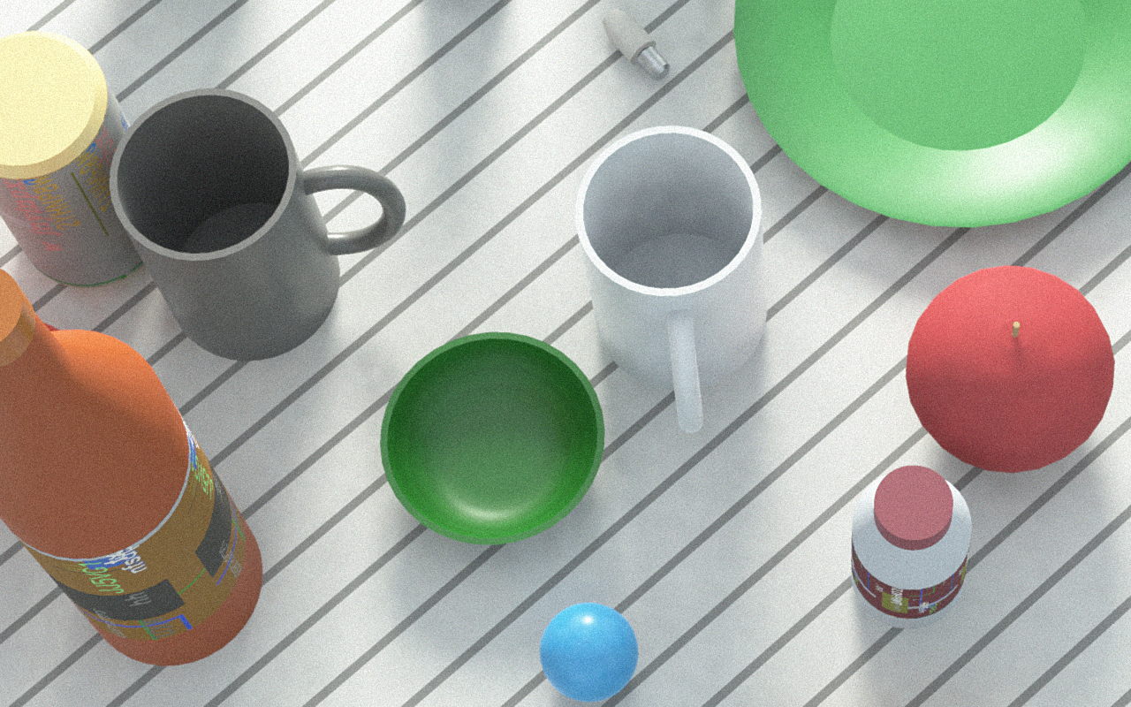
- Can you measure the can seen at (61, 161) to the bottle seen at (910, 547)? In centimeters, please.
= 37
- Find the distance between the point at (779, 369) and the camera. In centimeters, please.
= 123
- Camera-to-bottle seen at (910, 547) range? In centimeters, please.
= 111
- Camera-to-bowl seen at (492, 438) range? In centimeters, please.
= 122
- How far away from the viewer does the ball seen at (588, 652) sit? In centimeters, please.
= 115
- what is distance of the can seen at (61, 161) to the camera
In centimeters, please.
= 116
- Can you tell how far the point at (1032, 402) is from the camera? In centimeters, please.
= 114
